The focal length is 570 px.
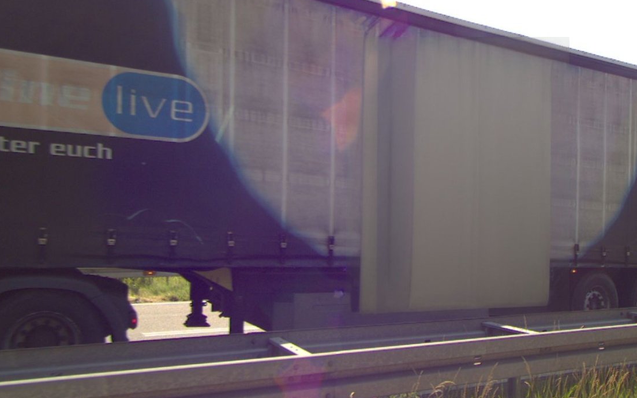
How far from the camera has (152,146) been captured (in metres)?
5.21

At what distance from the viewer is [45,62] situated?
4.86 m

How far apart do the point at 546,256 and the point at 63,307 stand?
5.84 m

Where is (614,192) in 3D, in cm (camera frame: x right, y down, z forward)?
(435, -10, 813)

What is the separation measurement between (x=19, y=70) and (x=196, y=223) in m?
1.85

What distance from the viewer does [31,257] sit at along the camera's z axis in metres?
4.82

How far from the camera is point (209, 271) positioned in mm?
5535

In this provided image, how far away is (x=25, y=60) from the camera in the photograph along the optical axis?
15.7ft

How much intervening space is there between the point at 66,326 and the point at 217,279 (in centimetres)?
135

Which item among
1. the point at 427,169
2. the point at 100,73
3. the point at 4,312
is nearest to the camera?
the point at 4,312

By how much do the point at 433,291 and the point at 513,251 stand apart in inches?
53.2

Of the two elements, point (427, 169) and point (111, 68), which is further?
point (427, 169)

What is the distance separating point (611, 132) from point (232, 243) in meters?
5.90

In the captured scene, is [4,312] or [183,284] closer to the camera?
[4,312]

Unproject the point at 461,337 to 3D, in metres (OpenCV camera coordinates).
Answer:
(0.98, 0.91, 3.78)

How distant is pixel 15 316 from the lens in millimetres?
4728

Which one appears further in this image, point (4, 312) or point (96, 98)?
point (96, 98)

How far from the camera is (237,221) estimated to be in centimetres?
562

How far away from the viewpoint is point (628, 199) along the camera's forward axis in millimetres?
8296

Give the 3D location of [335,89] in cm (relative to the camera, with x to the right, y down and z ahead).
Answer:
(19, -110, 607)

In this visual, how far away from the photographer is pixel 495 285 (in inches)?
281

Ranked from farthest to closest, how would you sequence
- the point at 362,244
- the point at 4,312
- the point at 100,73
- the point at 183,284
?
1. the point at 362,244
2. the point at 183,284
3. the point at 100,73
4. the point at 4,312

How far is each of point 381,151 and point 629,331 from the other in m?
3.04
